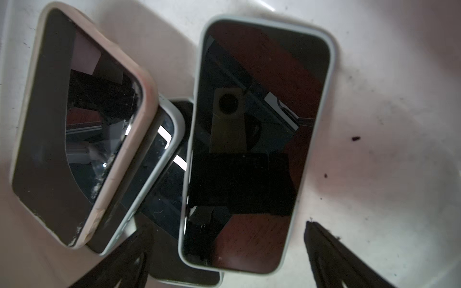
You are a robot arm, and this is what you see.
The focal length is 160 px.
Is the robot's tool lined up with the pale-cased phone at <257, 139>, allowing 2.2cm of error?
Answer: no
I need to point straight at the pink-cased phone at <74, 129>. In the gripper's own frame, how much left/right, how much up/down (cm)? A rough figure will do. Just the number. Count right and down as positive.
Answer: (-10, -5)
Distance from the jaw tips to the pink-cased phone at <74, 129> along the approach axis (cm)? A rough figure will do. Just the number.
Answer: 3
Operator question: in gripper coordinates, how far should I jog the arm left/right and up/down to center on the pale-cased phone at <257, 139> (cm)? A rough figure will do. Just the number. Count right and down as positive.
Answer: (2, -4)
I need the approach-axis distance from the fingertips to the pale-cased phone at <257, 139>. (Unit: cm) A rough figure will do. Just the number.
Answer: 3
